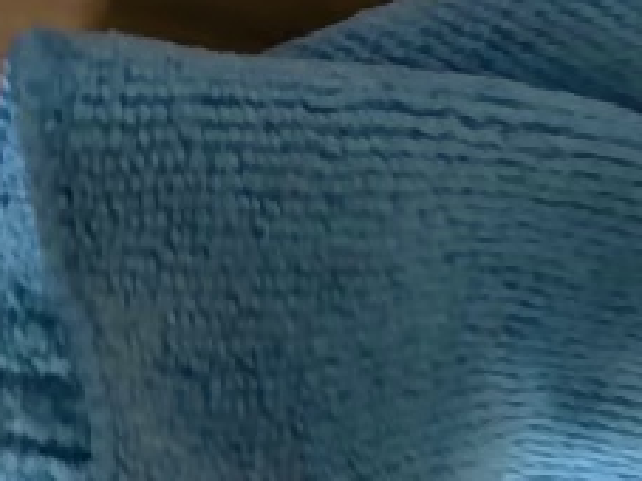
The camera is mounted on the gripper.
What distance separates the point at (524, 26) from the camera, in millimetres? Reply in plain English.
Seen from the camera, the point at (524, 26) lies at a depth of 109 millimeters.
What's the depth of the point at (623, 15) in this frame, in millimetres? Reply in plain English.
From the viewpoint of this photo, the point at (623, 15) is 110 millimeters away.
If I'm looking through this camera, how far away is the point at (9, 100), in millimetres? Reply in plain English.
The depth of the point at (9, 100) is 95 millimeters.
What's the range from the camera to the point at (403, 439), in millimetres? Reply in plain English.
The estimated depth of the point at (403, 439) from the camera is 105 millimeters.
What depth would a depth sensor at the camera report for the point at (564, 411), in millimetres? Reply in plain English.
The estimated depth of the point at (564, 411) from the camera is 109 millimeters.
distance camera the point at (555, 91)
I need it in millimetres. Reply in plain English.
The point at (555, 91) appears at a camera distance of 102 millimeters.
